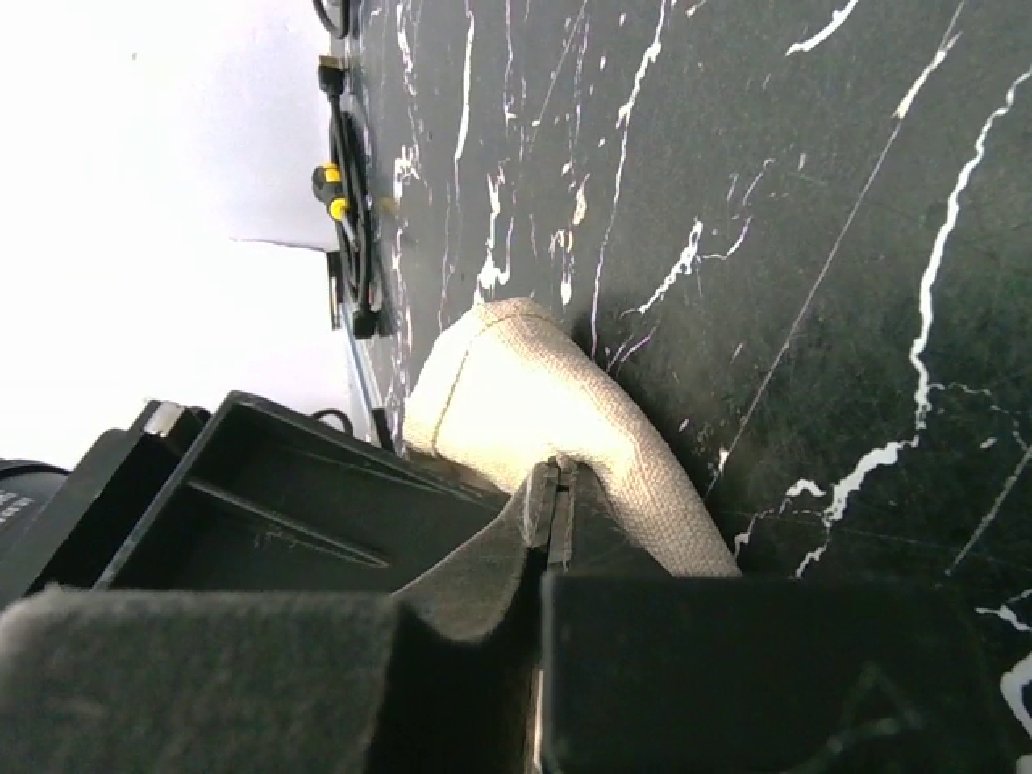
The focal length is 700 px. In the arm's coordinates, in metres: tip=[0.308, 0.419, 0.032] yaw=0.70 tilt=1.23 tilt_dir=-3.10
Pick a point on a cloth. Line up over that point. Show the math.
Cloth: at (511, 403)
Spot straight below the gripper: (623, 465)
Error right in the picture ≈ -0.010 m
Error up in the picture ≈ 0.015 m
Picture right, in the arm's axes = (cos(yaw), sin(yaw)) = (cos(0.70), sin(0.70)) = (0.765, 0.644)
Picture up, in the arm's axes = (-sin(yaw), cos(yaw)) = (-0.644, 0.765)
Move = error right × picture right + error up × picture up = -0.010 × (0.765, 0.644) + 0.015 × (-0.644, 0.765) = (-0.017, 0.005) m
New position = tip + move = (0.308, 0.419) + (-0.017, 0.005) = (0.291, 0.424) m
Length of the move = √((-0.017)² + 0.005²) = 0.018 m
Lined up before moving (within 0.02 m)? 0.018 < 0.02, so yes
